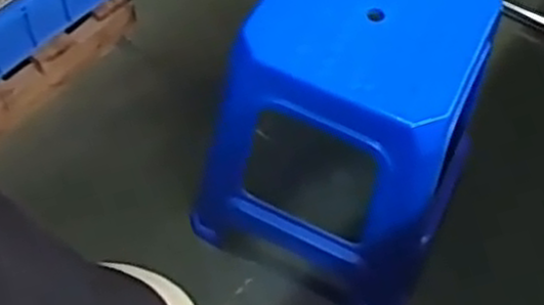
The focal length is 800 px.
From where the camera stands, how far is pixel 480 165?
1663 millimetres

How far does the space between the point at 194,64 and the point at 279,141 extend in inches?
8.02

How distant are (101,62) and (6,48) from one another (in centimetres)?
19.9

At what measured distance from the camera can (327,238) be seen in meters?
1.192

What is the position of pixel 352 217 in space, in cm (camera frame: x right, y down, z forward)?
(14.0, 11.2, 137.6)

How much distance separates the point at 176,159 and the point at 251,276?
0.231 meters

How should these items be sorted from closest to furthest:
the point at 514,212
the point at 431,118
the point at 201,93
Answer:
the point at 431,118 < the point at 201,93 < the point at 514,212

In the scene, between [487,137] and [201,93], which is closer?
[201,93]

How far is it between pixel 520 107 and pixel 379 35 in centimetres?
74.6

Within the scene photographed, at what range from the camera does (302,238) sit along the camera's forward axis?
120.2cm

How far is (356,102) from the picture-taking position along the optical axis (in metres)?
0.952

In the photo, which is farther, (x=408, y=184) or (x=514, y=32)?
(x=514, y=32)

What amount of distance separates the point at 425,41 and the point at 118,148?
22.91 inches

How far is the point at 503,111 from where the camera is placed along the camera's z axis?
165.2cm

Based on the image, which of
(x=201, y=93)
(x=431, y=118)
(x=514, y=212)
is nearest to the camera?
(x=431, y=118)

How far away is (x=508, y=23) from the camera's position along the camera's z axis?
166.4cm

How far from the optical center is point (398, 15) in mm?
1013

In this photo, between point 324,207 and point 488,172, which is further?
point 488,172

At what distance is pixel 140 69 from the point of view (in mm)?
1444

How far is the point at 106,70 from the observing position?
1.458 meters

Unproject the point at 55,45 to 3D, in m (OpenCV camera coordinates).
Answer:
(-0.376, -0.186, 1.388)

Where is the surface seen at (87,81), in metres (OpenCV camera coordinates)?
(-0.332, -0.128, 1.440)

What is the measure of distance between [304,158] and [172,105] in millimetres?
249
